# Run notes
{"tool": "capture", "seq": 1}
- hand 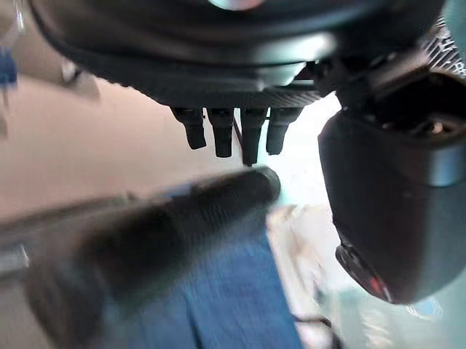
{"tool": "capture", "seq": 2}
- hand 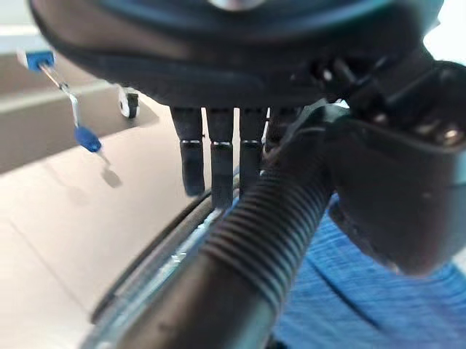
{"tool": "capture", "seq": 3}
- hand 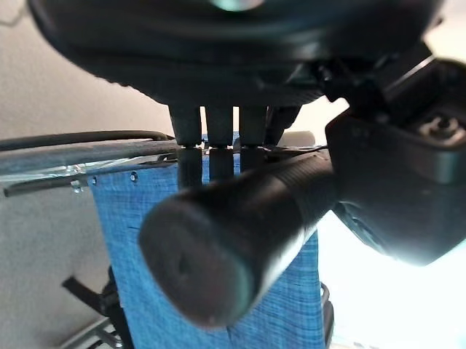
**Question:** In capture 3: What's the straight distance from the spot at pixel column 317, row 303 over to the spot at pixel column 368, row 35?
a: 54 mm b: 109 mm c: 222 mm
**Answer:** b

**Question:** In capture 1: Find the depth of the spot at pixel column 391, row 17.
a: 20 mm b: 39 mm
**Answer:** b

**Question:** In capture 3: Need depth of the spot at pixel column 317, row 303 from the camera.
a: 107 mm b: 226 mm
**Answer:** a

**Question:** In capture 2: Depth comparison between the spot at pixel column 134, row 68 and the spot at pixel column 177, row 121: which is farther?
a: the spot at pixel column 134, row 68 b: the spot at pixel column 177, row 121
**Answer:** b

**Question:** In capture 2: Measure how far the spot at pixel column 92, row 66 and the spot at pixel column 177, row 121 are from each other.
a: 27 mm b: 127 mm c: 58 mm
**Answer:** c

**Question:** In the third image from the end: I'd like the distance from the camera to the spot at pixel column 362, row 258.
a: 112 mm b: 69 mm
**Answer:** b

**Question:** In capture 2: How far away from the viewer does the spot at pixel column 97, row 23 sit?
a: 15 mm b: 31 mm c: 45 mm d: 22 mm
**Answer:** c

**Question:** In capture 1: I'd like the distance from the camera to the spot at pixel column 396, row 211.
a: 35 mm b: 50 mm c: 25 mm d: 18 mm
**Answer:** b

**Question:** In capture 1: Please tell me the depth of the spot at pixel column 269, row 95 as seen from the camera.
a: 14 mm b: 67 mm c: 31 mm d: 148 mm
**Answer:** b

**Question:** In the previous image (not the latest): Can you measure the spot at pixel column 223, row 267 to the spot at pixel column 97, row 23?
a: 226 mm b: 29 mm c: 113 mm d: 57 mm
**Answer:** d

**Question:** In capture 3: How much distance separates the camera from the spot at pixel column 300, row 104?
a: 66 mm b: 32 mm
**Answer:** a

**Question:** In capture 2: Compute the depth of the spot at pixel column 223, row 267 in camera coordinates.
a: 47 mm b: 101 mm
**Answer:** a

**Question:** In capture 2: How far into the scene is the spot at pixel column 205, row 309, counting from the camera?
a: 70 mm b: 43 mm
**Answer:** b

